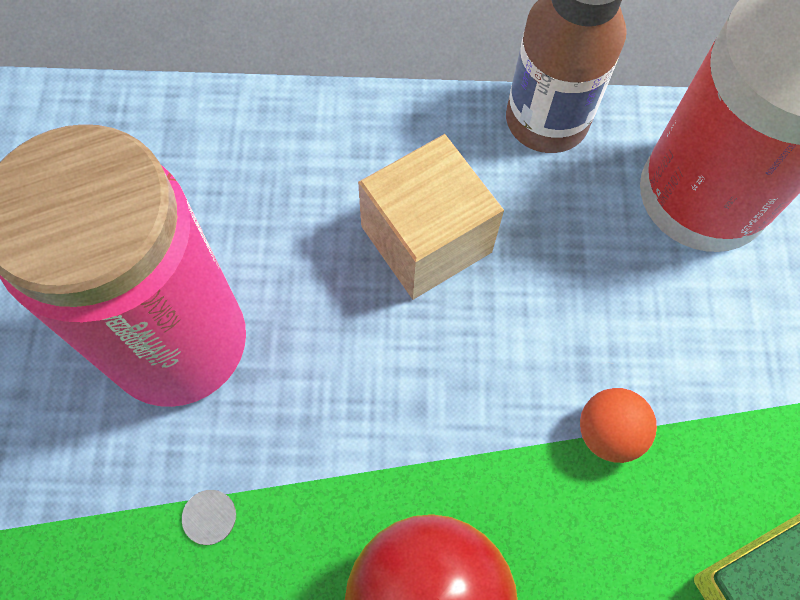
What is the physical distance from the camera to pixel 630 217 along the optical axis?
409 millimetres

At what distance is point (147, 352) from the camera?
0.295 metres

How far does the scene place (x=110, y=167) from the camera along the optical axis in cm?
25.7

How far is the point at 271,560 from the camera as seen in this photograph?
1.133 feet

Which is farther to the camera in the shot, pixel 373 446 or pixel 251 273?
pixel 251 273

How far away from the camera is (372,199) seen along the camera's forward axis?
0.358 m

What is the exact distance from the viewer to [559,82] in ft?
1.207

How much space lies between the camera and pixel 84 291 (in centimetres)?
24.4

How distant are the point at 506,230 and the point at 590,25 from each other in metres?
0.108

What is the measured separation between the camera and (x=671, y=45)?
2.174 feet

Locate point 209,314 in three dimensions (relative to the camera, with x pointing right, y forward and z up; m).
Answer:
(-0.074, 0.311, -0.006)

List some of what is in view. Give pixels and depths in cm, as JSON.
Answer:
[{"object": "jar", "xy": [117, 263], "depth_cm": 24.4}, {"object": "ball", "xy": [618, 425], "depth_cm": 33.6}]

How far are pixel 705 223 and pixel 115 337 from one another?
27.0 cm

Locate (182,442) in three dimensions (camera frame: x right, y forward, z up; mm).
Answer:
(-99, 364, -65)

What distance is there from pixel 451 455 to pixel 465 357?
0.155ft

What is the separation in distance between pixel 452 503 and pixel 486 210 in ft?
0.431

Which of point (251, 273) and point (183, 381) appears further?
point (251, 273)

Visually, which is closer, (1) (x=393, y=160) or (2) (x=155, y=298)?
(2) (x=155, y=298)
